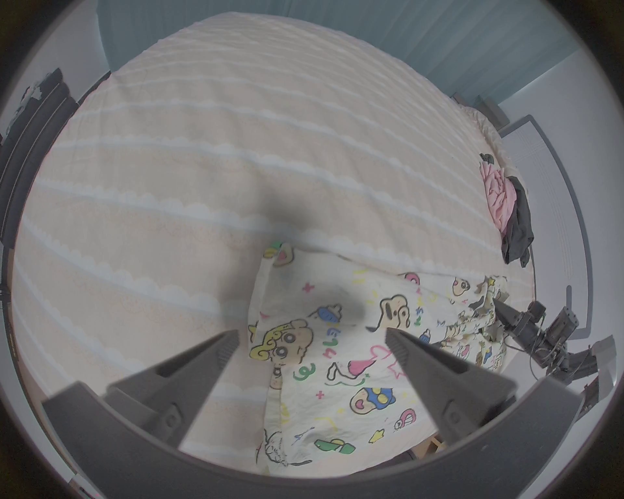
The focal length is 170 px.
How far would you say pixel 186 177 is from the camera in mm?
138

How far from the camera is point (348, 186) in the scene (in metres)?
0.191

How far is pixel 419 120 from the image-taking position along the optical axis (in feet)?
1.026

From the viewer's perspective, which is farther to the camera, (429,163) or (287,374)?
(429,163)

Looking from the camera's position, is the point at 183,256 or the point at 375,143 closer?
the point at 183,256

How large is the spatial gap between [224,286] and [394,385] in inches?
7.88

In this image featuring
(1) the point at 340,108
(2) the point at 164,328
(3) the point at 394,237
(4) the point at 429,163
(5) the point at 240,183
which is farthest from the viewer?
(4) the point at 429,163

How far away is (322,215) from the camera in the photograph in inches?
6.77

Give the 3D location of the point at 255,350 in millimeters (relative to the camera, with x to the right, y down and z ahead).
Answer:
(-43, 77, 114)

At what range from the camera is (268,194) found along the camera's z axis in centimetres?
16.0

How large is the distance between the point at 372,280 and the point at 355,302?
0.081 ft

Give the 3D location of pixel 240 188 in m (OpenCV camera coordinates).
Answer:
(-0.069, -0.059, 0.152)

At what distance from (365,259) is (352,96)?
31.1cm

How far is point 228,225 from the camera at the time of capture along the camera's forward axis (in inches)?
5.60

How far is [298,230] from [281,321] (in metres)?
0.084

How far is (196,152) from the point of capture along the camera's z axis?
0.145m

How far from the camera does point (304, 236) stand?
16.2 cm

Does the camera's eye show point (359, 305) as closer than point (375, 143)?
Yes

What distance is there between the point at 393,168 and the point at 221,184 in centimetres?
23.6

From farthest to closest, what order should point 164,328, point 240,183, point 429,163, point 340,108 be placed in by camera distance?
point 429,163, point 340,108, point 240,183, point 164,328

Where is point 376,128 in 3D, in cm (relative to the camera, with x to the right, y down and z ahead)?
(11.2, -20.7, 23.9)

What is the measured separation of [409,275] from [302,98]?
0.297 metres

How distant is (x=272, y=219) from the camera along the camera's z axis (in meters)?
0.155
